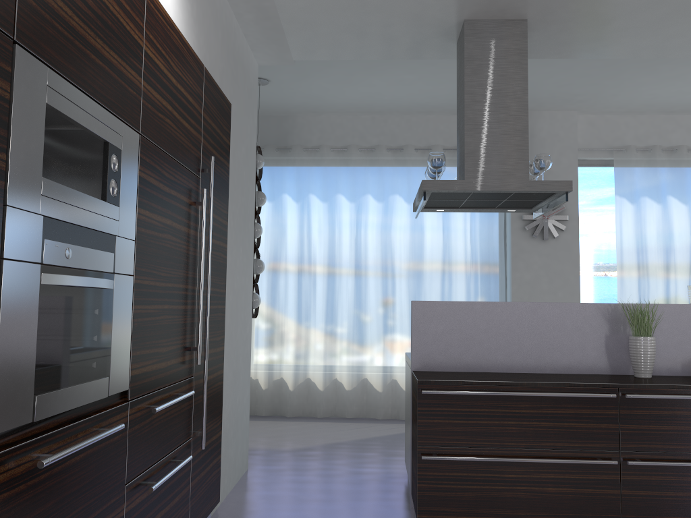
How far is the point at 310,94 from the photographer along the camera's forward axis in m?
6.37

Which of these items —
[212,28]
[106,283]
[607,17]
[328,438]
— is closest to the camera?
[106,283]

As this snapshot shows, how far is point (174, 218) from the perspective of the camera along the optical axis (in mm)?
2670

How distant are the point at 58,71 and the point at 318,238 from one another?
17.1 feet

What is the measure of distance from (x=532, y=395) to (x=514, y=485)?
19.9 inches

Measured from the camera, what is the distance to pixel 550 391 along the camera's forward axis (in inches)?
130

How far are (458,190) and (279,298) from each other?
11.2 feet

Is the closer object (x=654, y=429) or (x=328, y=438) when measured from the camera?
(x=654, y=429)

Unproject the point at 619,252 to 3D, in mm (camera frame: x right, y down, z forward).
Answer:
(3078, -72, 6731)

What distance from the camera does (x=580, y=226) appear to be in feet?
22.8

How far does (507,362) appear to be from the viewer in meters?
3.78

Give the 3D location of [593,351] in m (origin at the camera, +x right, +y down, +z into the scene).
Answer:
(1.56, 0.58, 3.76)

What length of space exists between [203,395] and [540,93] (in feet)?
16.0

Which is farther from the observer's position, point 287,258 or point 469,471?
point 287,258

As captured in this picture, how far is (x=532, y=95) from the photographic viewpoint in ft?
20.7

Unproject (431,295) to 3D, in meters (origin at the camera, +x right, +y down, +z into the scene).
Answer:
(0.97, 0.42, 6.77)

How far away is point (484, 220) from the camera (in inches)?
268

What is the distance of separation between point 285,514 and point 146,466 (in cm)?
149

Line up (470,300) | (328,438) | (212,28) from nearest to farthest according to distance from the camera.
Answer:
(212,28)
(328,438)
(470,300)

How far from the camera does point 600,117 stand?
6.91 meters

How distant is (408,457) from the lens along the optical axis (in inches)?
160

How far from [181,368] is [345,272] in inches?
163

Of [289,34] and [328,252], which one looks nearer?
[289,34]
